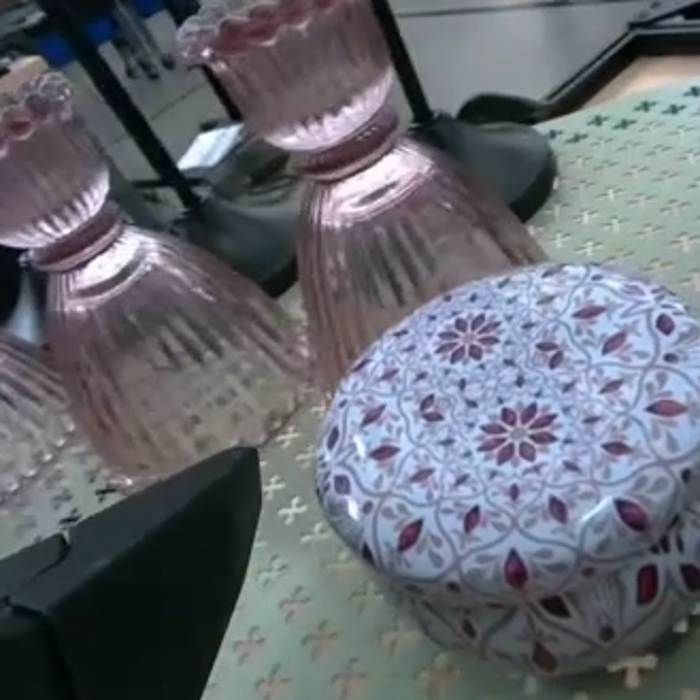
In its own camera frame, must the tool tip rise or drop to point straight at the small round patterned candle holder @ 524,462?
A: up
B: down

A: up

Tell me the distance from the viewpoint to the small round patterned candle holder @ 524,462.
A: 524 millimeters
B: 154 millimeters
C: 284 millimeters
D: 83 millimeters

D: 83 millimeters

